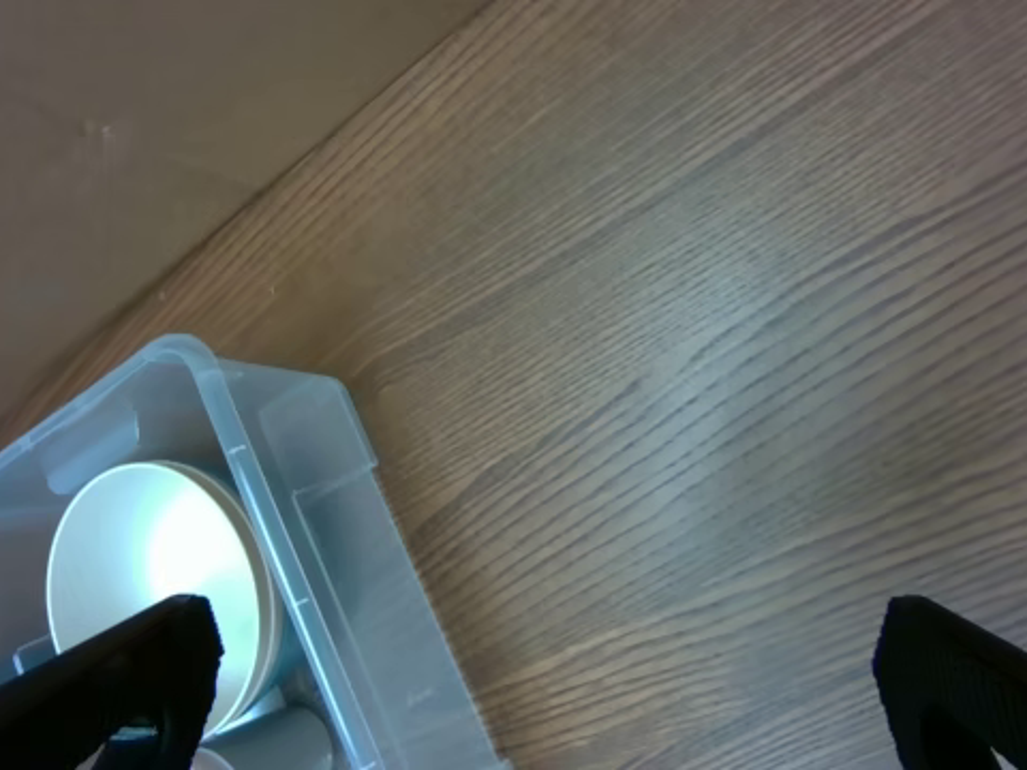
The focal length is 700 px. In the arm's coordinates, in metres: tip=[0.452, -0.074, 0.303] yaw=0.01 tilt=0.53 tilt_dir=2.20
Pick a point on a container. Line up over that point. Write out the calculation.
Container: at (247, 420)
Going straight down, the gripper lands at: (720, 442)
Gap right in the image ≈ -0.220 m
Gap up in the image ≈ 0.014 m
Image right, in the arm's axes = (cos(yaw), sin(yaw)) = (cos(0.01), sin(0.01)) = (1.000, 0.010)
Image up, in the arm's axes = (-sin(yaw), cos(yaw)) = (-0.010, 1.000)
Move = gap right × image right + gap up × image up = -0.220 × (1.000, 0.010) + 0.014 × (-0.010, 1.000) = (-0.220, 0.012) m
New position = tip + move = (0.452, -0.074) + (-0.220, 0.012) = (0.232, -0.062) m
Distance to move = √((-0.220)² + 0.012²) = 0.220 m
Lined up to begin with (within 0.02 m)? 0.220 ≥ 0.02, so no
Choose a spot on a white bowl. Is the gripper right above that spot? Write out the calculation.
White bowl: at (155, 542)
Going straight down, the gripper lands at: (720, 442)
Gap right in the image ≈ -0.344 m
Gap up in the image ≈ -0.069 m
Image right, in the arm's axes = (cos(yaw), sin(yaw)) = (cos(0.01), sin(0.01)) = (1.000, 0.010)
Image up, in the arm's axes = (-sin(yaw), cos(yaw)) = (-0.010, 1.000)
Move = gap right × image right + gap up × image up = -0.344 × (1.000, 0.010) + (-0.069) × (-0.010, 1.000) = (-0.343, -0.072) m
New position = tip + move = (0.452, -0.074) + (-0.343, -0.072) = (0.109, -0.146) m
Distance to move = √((-0.343)² + (-0.072)²) = 0.350 m
Lined up (within 0.02 m)? 0.350 ≥ 0.02, so no
